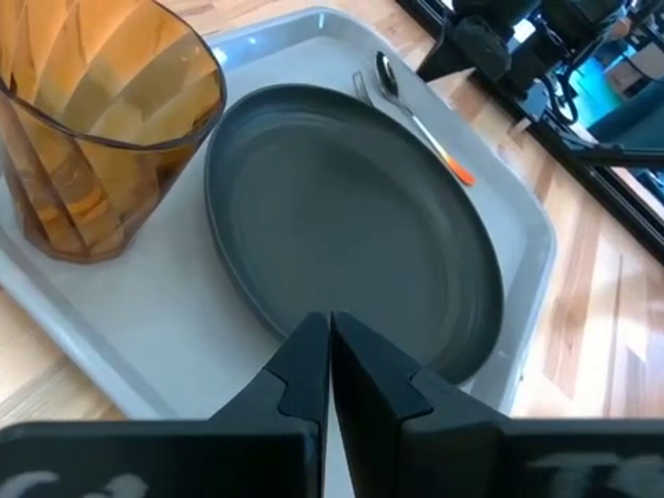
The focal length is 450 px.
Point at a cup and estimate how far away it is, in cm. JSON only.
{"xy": [103, 76], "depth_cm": 22.3}
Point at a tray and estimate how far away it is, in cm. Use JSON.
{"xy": [145, 316], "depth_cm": 24.6}
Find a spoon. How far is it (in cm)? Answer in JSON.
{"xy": [382, 61], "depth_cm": 50.6}
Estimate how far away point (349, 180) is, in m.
0.379
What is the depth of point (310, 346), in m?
0.084
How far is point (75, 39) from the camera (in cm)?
20.3
